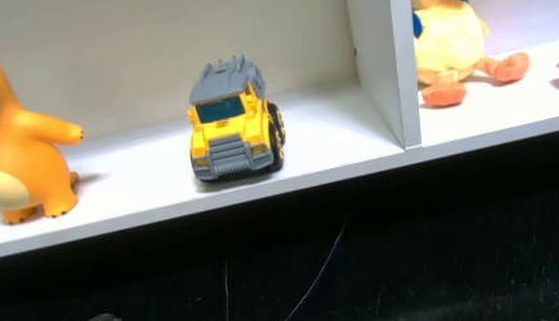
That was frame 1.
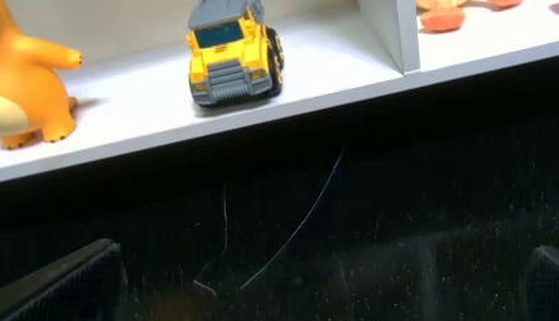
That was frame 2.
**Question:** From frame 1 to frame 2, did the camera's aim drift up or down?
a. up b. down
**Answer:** b.

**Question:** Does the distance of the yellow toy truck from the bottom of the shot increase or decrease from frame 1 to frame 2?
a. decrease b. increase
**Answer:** b.

